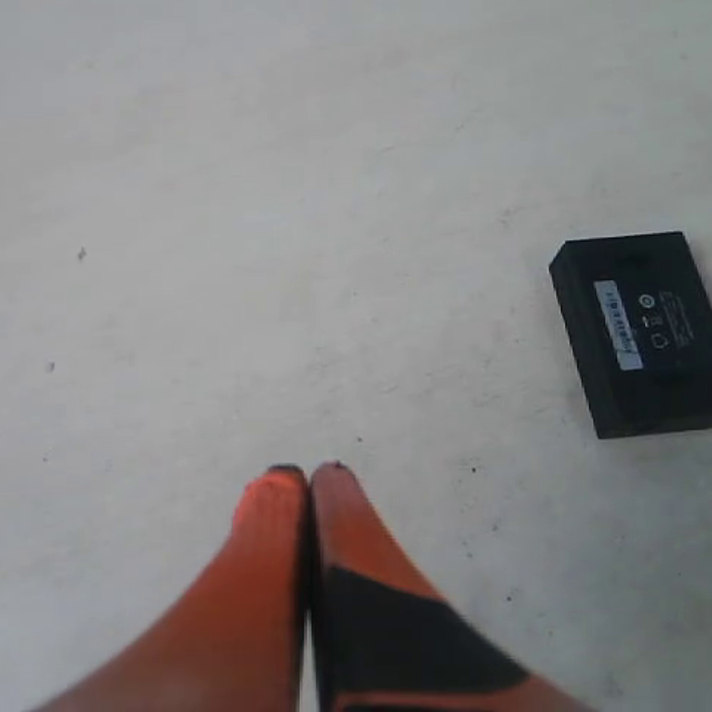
1. How far apart are the fingertips and the black network box at (654, 364)? No need to be exact.
around 223 mm
